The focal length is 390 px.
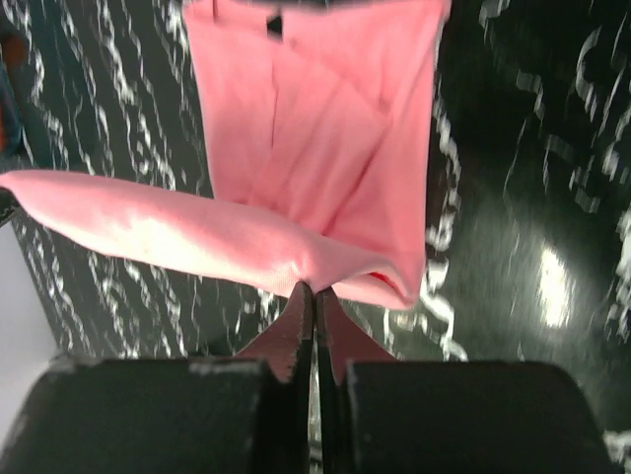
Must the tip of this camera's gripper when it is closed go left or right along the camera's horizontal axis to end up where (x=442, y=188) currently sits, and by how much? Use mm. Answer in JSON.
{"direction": "right", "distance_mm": 86}

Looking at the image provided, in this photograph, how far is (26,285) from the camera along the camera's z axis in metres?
0.697

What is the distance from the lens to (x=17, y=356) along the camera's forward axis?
706 mm

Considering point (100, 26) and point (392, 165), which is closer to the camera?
point (392, 165)

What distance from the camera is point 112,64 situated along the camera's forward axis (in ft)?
1.307

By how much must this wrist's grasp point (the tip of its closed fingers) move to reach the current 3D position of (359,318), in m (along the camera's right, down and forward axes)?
(0.037, 0.048, 0.188)

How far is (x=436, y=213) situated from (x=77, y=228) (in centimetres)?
22.4

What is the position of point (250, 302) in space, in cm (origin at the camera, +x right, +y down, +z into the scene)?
(-7.1, 6.4, 40.2)

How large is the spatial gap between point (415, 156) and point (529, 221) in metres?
0.084

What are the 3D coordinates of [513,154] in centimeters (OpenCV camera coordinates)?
(12.0, -5.4, 23.8)

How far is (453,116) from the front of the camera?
24.9 cm

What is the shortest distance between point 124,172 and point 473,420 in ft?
1.594

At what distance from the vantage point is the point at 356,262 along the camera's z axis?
0.164 m

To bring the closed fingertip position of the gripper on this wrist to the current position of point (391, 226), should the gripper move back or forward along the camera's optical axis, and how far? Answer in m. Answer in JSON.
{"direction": "forward", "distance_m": 0.133}

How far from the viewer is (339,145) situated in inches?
11.19

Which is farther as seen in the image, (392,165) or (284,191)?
(284,191)

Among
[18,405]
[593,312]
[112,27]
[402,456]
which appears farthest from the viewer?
[18,405]

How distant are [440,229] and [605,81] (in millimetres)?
125

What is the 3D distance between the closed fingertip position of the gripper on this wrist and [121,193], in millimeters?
111

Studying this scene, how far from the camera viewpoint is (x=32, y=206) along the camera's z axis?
0.695 ft

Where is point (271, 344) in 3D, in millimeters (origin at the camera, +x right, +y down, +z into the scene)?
(-11, 23, 88)

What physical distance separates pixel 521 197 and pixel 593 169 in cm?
4.0

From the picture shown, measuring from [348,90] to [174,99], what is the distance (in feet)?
0.627

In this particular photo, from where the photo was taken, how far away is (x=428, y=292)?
29.6 cm

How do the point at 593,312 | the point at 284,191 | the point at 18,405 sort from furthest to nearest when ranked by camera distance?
the point at 18,405, the point at 284,191, the point at 593,312

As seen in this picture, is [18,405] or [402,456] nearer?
[402,456]

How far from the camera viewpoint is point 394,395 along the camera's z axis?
0.106 ft
